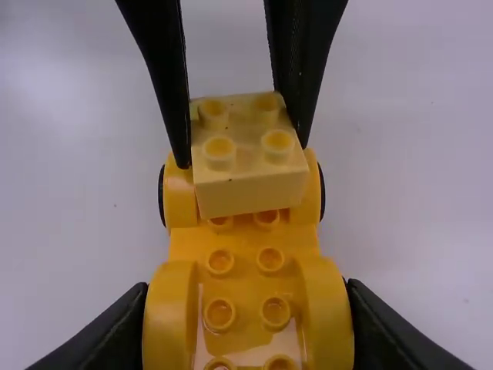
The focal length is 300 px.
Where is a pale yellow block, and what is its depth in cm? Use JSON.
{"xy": [250, 169], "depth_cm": 8.8}
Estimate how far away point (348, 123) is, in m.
0.167
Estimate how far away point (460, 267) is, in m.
0.118
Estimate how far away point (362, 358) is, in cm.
7.5
